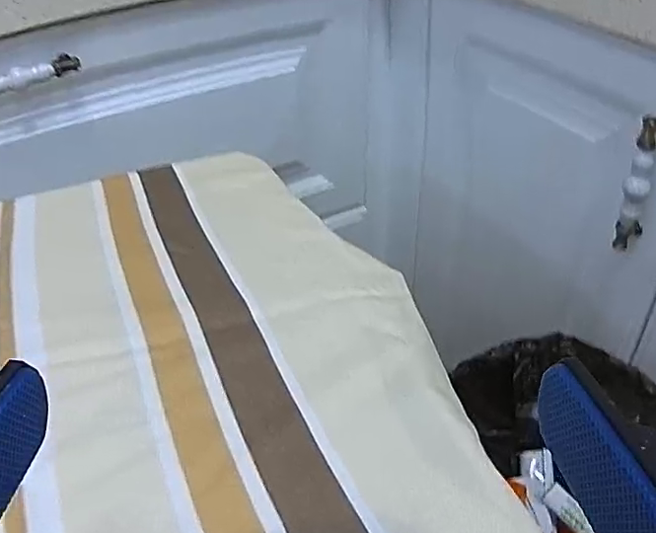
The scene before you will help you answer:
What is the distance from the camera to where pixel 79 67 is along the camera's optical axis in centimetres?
49.2

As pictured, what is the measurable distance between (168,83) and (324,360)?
0.38m

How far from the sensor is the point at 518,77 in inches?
21.18

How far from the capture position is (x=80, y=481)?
0.824ft

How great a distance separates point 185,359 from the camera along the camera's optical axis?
12.39 inches

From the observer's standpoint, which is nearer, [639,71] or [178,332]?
[178,332]

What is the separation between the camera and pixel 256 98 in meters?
0.63

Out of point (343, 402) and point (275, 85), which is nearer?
point (343, 402)

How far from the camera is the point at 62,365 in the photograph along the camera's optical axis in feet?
1.01

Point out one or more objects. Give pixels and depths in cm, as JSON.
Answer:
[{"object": "striped cloth", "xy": [146, 351], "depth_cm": 32.0}]

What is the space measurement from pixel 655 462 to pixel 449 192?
0.64 meters

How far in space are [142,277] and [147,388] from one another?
0.10 m

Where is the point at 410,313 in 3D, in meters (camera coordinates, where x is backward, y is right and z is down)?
(-0.352, 0.048, 0.027)

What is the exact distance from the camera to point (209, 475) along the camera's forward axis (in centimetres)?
25.8

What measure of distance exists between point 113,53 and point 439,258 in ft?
1.51

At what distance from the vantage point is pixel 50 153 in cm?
54.3

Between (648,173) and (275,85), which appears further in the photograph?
(275,85)

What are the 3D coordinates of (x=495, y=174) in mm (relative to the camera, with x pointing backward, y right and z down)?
(-615, 176, -94)
